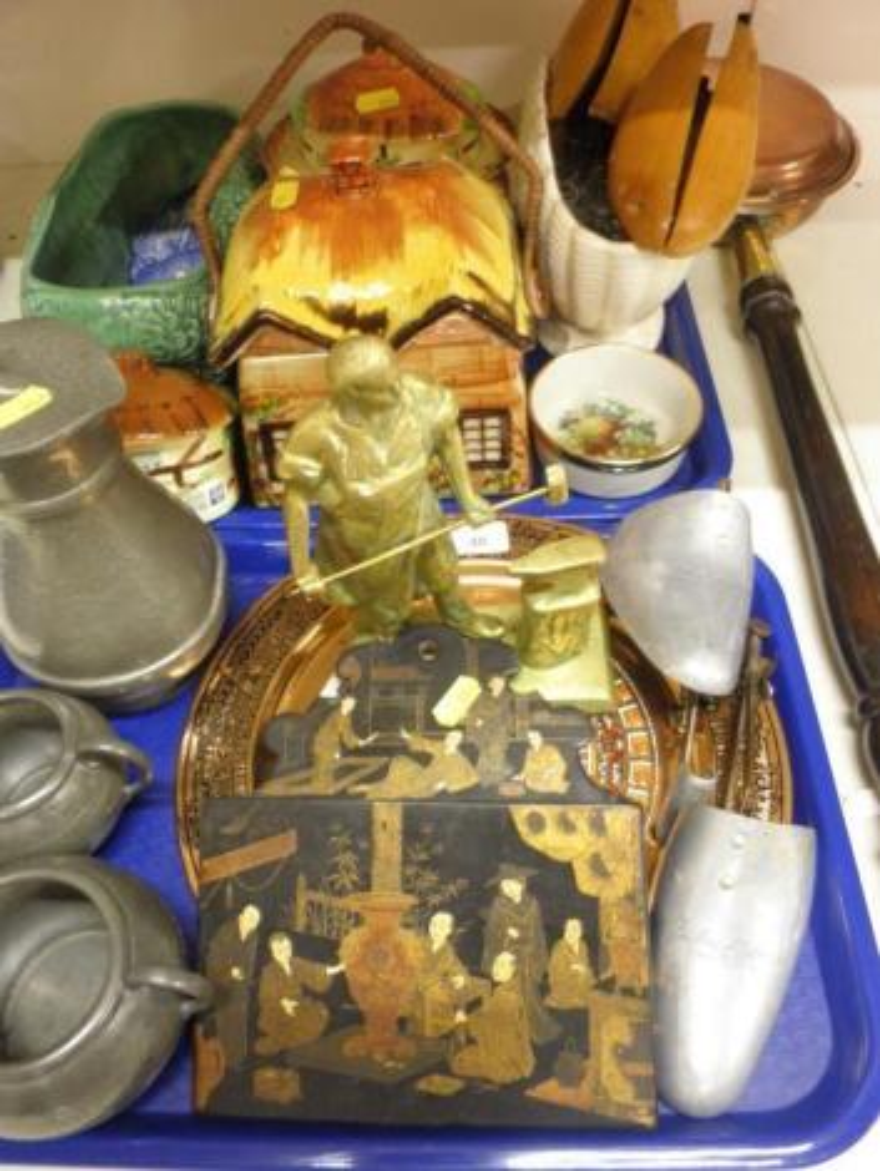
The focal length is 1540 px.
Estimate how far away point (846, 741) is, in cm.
80.7
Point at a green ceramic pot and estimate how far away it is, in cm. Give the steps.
Pixel: (123, 210)
Edge pixels: (90, 330), (183, 103)
Apparent span = sqrt((183 - 90)^2 + (330 - 103)^2) = 245 px
Physical span: about 14.8 cm
Distance from the camera = focal length * physical span / apparent span = 1540 * 14.8 / 245 = 93.0 cm
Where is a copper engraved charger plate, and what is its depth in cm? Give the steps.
Pixel: (322, 636)
Edge pixels: (203, 691), (781, 726)
Apparent span = sqrt((781 - 203)^2 + (726 - 691)^2) = 579 px
Physical span: about 29.4 cm
Distance from the camera = focal length * physical span / apparent span = 1540 * 29.4 / 579 = 78.2 cm
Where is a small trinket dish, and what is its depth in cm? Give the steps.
Pixel: (614, 419)
Edge pixels: (529, 412), (699, 424)
Apparent span = sqrt((699 - 529)^2 + (424 - 412)^2) = 170 px
Physical span: about 10.0 cm
Distance from the camera = focal length * physical span / apparent span = 1540 * 10.0 / 170 = 90.6 cm
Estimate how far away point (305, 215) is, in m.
0.793
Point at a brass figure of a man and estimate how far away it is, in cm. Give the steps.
Pixel: (380, 492)
Edge pixels: (355, 337), (397, 631)
Apparent span = sqrt((397 - 355)^2 + (631 - 337)^2) = 297 px
Physical span: about 13.3 cm
Distance from the camera = focal length * physical span / apparent span = 1540 * 13.3 / 297 = 69.0 cm
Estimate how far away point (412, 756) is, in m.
0.730
